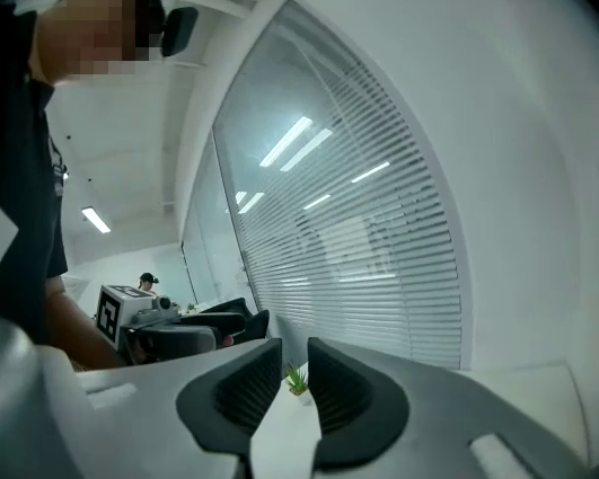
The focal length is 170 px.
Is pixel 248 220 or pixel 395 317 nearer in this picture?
pixel 395 317

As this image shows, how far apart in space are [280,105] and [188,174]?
199.0 cm

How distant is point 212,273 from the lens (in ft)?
5.979

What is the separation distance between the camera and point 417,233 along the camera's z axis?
15.59 inches

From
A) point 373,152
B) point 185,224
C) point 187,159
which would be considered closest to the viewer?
point 373,152

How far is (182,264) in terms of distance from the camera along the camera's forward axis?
3.963 meters

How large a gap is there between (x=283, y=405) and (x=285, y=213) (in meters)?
0.707

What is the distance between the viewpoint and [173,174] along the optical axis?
299.6 centimetres

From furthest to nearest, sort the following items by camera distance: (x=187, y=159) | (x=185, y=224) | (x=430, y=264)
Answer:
(x=185, y=224) > (x=187, y=159) > (x=430, y=264)

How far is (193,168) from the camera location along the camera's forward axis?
1.813 meters

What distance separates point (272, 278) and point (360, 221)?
1.934 ft

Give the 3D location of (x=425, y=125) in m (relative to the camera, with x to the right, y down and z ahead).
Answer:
(0.312, -0.287, 0.327)

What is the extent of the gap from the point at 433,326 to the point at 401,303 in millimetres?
114

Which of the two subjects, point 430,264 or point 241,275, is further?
point 241,275

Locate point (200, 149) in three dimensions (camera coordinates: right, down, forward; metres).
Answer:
(-1.033, -0.971, 1.540)

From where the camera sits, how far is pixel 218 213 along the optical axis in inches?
53.01

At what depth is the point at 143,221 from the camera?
361.9cm

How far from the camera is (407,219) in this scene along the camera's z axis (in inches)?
16.18

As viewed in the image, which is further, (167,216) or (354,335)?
(167,216)

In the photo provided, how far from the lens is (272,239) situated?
85.0cm

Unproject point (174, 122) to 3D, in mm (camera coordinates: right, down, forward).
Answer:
(-1970, -1927, 2063)

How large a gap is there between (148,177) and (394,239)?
14.066 ft

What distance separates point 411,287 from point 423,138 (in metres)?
0.395
